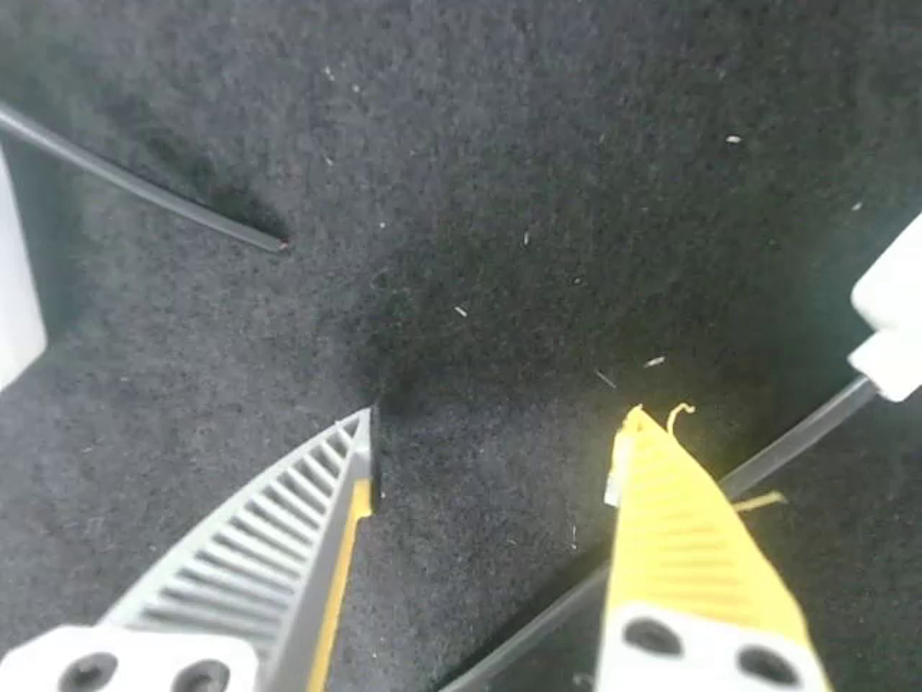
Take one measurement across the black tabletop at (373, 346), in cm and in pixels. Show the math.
Real size: about 15.2 cm
Edges: (49, 346), (855, 346)
Apparent size = 855 - 49 = 806 px
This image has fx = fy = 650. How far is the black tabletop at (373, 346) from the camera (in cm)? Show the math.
Depth = focal length * real size / apparent size = 650 * 15.2 / 806 = 12.3 cm
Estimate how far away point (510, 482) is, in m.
0.135
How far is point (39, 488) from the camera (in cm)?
13.1
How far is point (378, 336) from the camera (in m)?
0.124
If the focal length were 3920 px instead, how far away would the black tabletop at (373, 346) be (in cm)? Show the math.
Depth = focal length * real size / apparent size = 3920 * 15.2 / 806 = 73.9 cm
